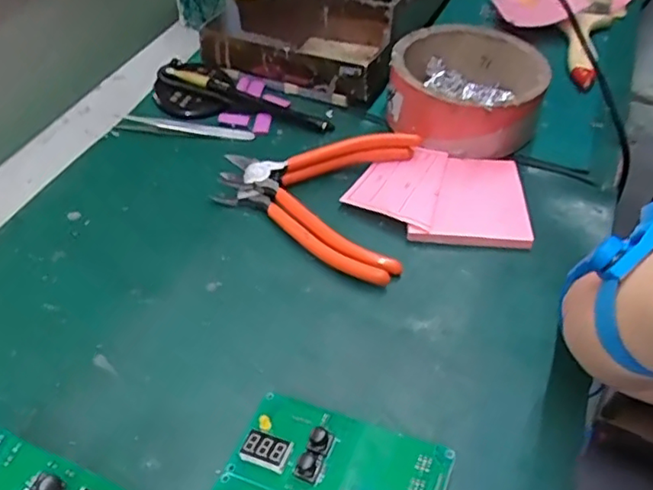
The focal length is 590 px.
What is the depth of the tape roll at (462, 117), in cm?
48.9
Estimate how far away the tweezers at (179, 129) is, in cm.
48.6
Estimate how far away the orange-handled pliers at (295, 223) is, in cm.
41.4
